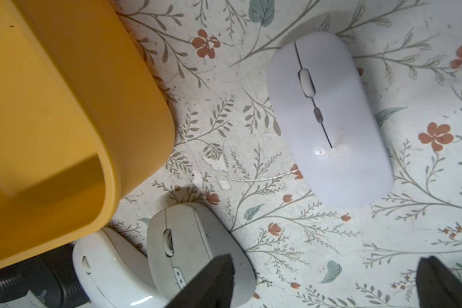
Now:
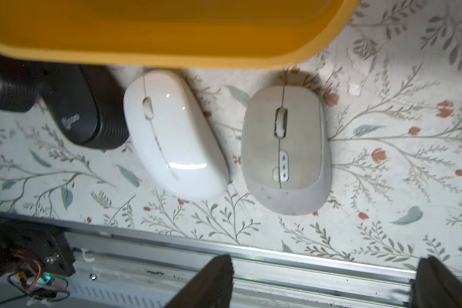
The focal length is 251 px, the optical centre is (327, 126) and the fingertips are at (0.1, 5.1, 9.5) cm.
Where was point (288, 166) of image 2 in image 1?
[184, 279]
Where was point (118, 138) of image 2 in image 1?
[84, 293]
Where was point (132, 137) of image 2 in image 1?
[86, 291]
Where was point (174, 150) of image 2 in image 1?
[116, 292]
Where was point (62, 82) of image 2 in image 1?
[29, 268]
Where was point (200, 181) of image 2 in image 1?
out of view
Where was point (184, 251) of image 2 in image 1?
out of view
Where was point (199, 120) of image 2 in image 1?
[127, 258]
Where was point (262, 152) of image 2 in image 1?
[163, 273]
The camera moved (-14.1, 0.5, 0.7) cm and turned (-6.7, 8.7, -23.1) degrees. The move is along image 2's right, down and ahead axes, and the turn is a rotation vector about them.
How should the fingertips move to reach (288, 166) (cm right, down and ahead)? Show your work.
Same point in image 1: (184, 279)
Lens distortion: small
Corrected for the turn = (184, 279) rotated by (6.7, -8.7, 23.1) degrees = (90, 179)
Shift in x = 90 - 288 = -198 px
Pixels from centre = 90 - 327 = -237 px
Depth = (focal length × move right - pixels from centre × move ahead) / shift = (251 × (-14.1) - (-237) × 0.7) / (-198) = (-3539.1 - (-165.9)) / (-198) = -3373.2 / (-198) = 17.0 cm
Right of the camera ≈ -2.7 cm
Down from the camera ≈ 2.5 cm
From the fingertips = (right, down, depth) - fingertips = (-2.7, 2.5, 17.0) - (0.1, 5.1, 9.5) = (-2.8, -2.6, 7.5) cm
Between the fingers? no
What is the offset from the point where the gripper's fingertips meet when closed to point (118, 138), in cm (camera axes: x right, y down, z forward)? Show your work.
Same point in image 1: (84, 293)
Lens distortion: small
Corrected for the turn = (84, 293) rotated by (6.7, -8.7, 23.1) degrees = (-38, 153)
Shift in x = -38 - 118 = -156 px
Pixels from centre = -38 - 327 = -365 px
Depth = (focal length × move right - pixels from centre × move ahead) / shift = (251 × (-14.1) - (-365) × 0.7) / (-156) = (-3539.1 - (-255.5)) / (-156) = -3283.6 / (-156) = 21.0 cm
Right of the camera = (x - centre x) × depth / focal length = (118 - 327) × 21.0 / 251 = -17.5 cm
Down from the camera = (y - centre y) × depth / focal length = (138 - 126) × 21.0 / 251 = 1.0 cm
From the fingertips = (right, down, depth) - fingertips = (-17.5, 1.0, 21.0) - (0.1, 5.1, 9.5) = (-17.6, -4.1, 11.5) cm
Between the fingers? no
